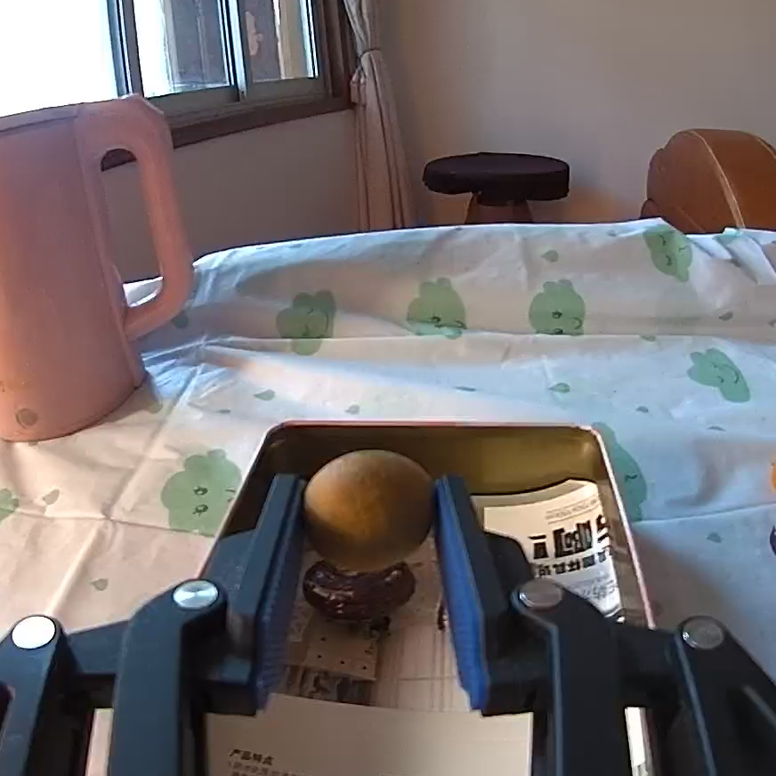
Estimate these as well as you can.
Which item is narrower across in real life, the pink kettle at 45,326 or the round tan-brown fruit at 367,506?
The round tan-brown fruit
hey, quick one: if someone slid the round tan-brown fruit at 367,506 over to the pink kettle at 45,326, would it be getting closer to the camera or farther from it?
Farther
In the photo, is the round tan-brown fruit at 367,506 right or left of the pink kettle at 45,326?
Right
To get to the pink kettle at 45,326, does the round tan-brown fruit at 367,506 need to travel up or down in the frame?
Up
